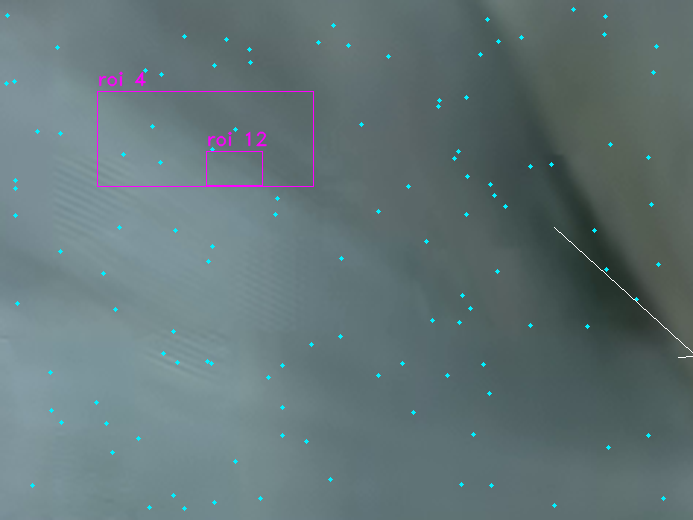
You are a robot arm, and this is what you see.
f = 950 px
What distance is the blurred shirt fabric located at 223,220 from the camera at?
Looking through the camera, the blurred shirt fabric located at 223,220 is about 14.6cm away.
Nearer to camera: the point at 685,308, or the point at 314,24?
Of the point at 685,308 and the point at 314,24, the camera is closer to the point at 314,24.
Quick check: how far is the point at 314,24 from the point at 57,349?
Taking depth into account, the point at 314,24 and the point at 57,349 are 6.1cm apart.
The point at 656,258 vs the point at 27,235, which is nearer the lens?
Between the point at 656,258 and the point at 27,235, the one more in the foreground is the point at 27,235.
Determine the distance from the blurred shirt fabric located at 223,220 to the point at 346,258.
The direct distance between the blurred shirt fabric located at 223,220 and the point at 346,258 works out to 2.1cm.
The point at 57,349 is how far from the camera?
The camera is separated from the point at 57,349 by 14.3cm.
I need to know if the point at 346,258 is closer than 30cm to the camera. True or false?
True.
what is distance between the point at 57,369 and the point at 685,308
The segment joining the point at 57,369 and the point at 685,308 has a length of 10.5cm.
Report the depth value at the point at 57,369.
The point at 57,369 appears at a camera distance of 14.4cm.
